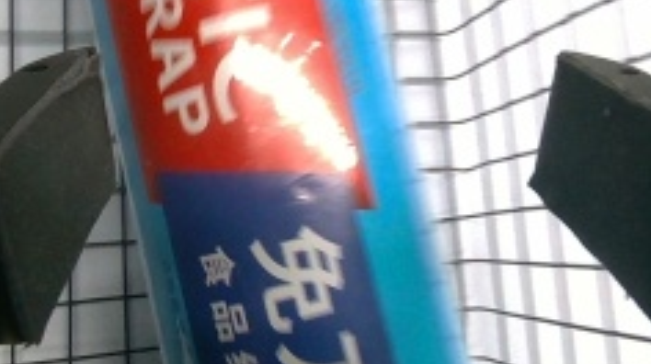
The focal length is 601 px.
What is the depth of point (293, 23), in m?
0.097
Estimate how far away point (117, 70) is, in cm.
9.3
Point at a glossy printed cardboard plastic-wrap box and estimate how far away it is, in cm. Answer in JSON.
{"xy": [260, 155], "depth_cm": 9.3}
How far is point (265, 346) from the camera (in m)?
0.091
